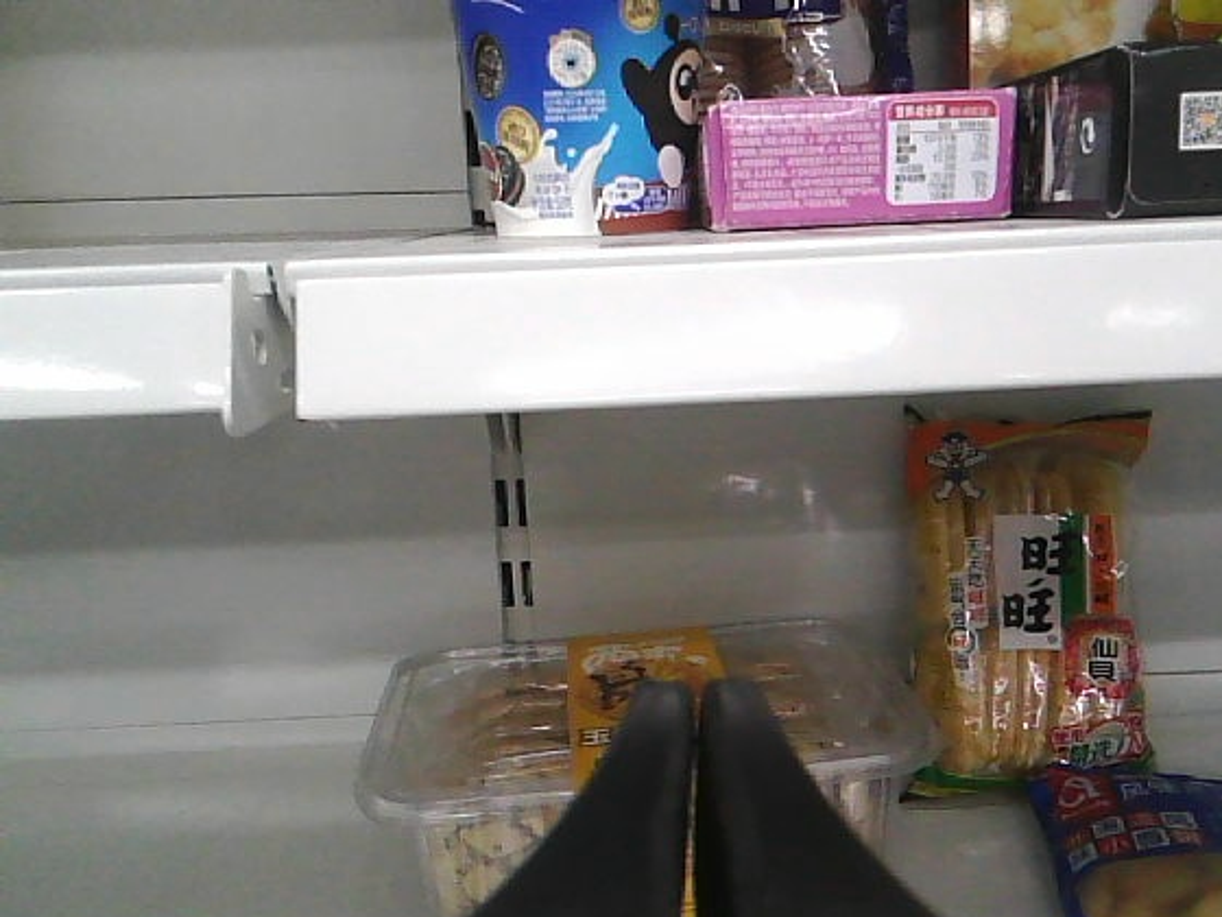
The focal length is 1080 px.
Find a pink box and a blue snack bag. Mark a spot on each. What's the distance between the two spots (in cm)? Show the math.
Pink box: pixel (858, 158), depth ≈ 30.5 cm
Blue snack bag: pixel (1190, 898), depth ≈ 43.1 cm
Offset across the image ≈ 29.6 cm
Depth offset = 43.1 - 30.5 = 12.6 cm
Total distance = √(offset across the image² + depth offset²) = √(29.6² + 12.6²) = 32.2 cm
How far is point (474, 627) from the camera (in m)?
0.640
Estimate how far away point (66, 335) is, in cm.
23.5
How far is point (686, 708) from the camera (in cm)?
10.8
